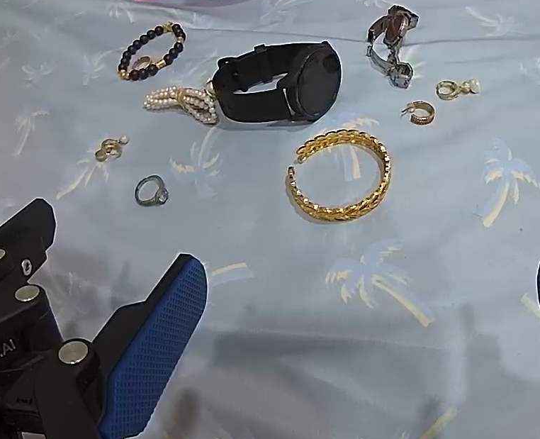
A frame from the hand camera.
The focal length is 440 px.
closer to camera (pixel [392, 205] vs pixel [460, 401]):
Pixel [460, 401]
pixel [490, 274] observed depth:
194 mm
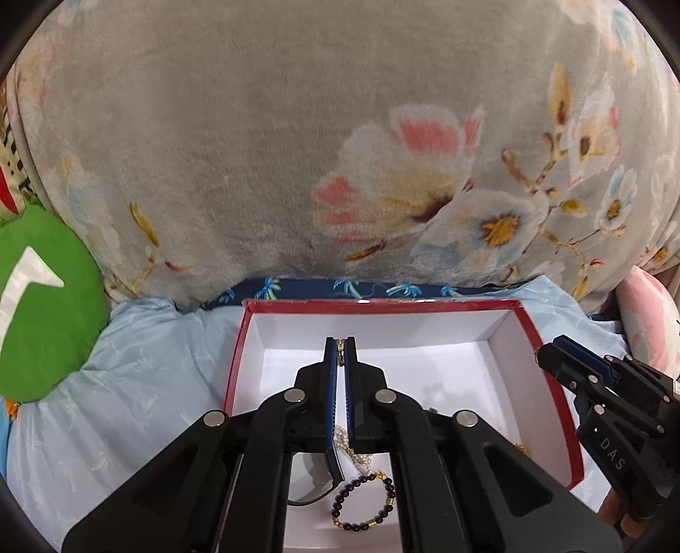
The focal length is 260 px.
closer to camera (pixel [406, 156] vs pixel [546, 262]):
Pixel [406, 156]
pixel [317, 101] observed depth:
188 mm
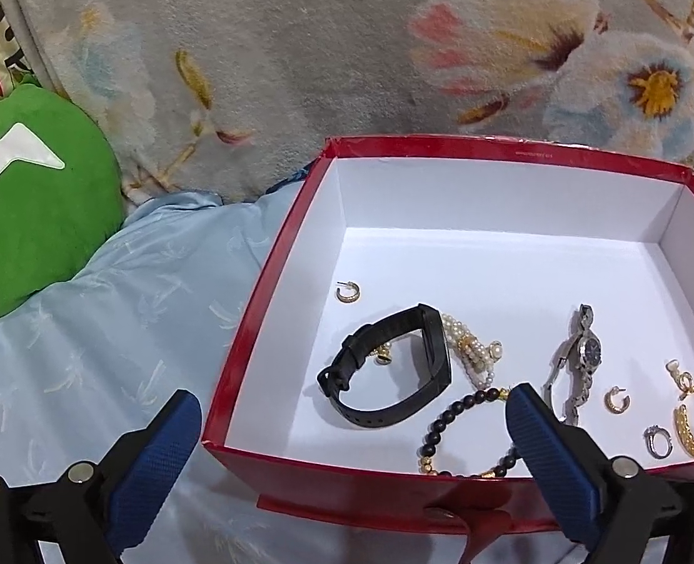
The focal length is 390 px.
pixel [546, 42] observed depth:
262 mm
